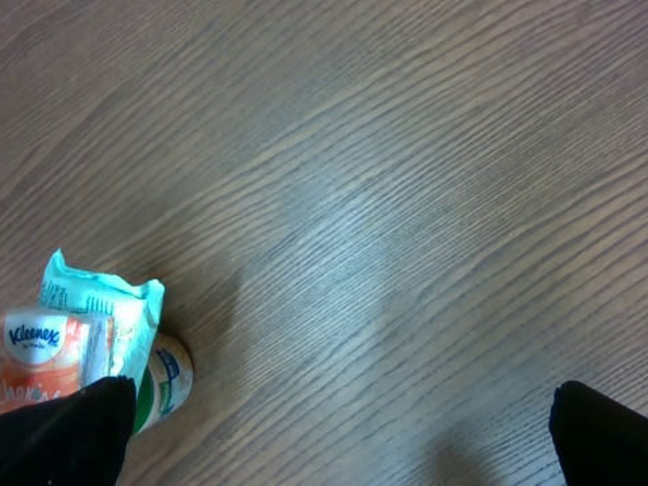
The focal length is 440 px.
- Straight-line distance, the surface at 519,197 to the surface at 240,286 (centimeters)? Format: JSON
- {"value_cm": 22.6}
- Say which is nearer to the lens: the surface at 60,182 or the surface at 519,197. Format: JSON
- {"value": "surface at 519,197"}
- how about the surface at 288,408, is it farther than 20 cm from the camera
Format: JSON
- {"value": true}
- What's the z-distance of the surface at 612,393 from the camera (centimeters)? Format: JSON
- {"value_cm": 29.9}
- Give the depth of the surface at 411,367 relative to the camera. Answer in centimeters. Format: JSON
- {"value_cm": 32.7}
